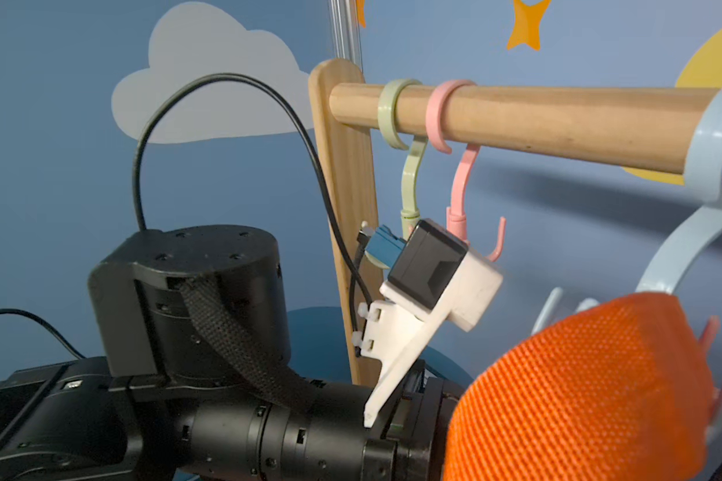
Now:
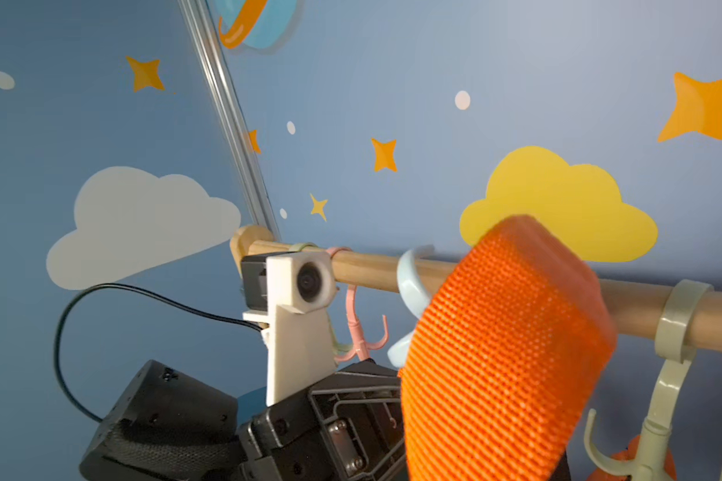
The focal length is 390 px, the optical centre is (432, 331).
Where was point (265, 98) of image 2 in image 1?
out of view
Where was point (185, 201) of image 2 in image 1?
[271, 67]
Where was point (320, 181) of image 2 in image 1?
[430, 62]
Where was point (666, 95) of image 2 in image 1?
out of view
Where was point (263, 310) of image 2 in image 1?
moved
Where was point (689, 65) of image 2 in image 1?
out of view
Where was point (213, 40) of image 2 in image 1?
out of view
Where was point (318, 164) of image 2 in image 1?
[433, 37]
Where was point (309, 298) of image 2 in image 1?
moved
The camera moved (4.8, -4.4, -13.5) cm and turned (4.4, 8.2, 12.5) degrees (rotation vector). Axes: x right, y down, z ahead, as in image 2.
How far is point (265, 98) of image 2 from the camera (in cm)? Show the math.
In image 1: out of view, so can't triangulate
Depth ≈ 69.6 cm
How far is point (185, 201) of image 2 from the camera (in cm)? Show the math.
In image 1: (271, 67)
Lens distortion: small, but non-square pixels can throw off triangulation
Depth ≈ 73.9 cm
